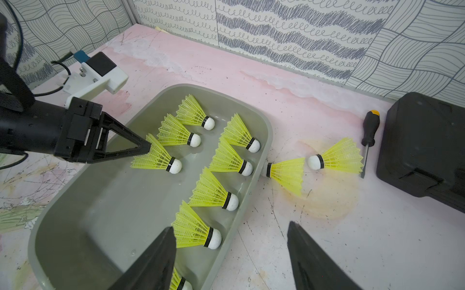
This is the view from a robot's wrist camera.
Q1. The shuttlecock at column 157, row 159 left of the gripper?
A1. Yes

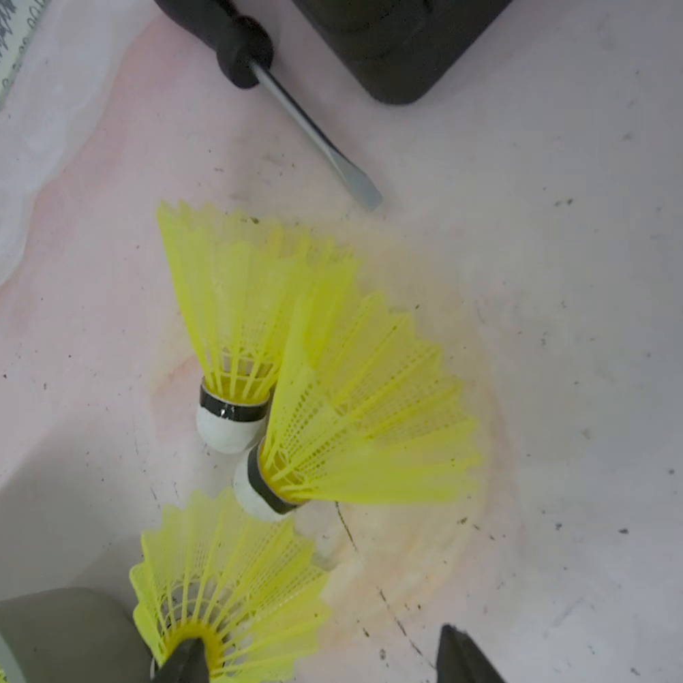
Q2. The shuttlecock at column 231, row 311 left of the gripper?
A2. Yes

